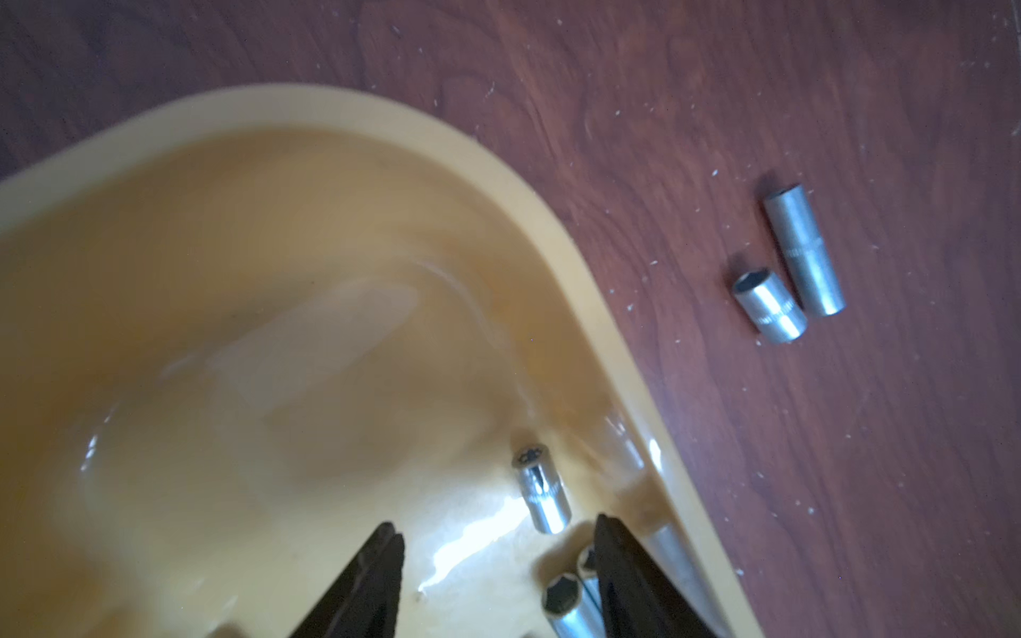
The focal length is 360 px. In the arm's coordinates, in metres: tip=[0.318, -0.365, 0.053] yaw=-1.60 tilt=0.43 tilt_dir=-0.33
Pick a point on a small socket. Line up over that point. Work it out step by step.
Small socket: pixel (541, 489)
Where the gripper would land: (493, 465)
Error right in the picture ≈ 0.016 m
Error up in the picture ≈ -0.007 m
Picture right, in the arm's axes = (cos(yaw), sin(yaw)) = (cos(-1.60), sin(-1.60)) = (-0.029, -1.000)
Picture up, in the arm's axes = (-sin(yaw), cos(yaw)) = (1.000, -0.029)
Move = error right × picture right + error up × picture up = 0.016 × (-0.029, -1.000) + (-0.007) × (1.000, -0.029) = (-0.007, -0.016) m
Goal = tip + move = (0.318, -0.365) + (-0.007, -0.016) = (0.311, -0.381) m
Length of the move = √((-0.007)² + (-0.016)²) = 0.017 m
Lined up before the move (within 0.02 m)? 0.017 < 0.02, so yes
